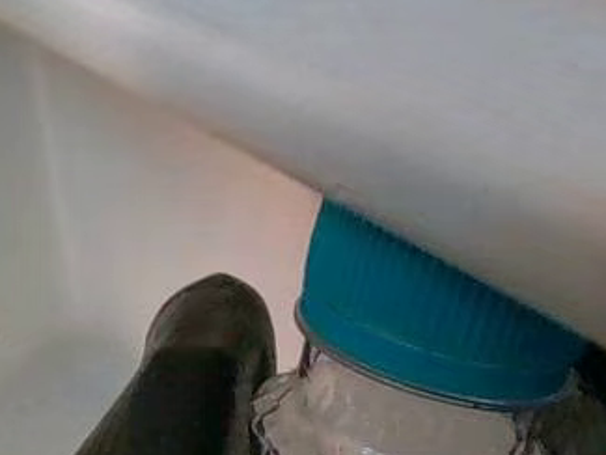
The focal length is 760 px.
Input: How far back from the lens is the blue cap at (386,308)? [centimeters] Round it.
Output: 7 cm
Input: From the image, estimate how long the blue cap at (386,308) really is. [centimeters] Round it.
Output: 3 cm
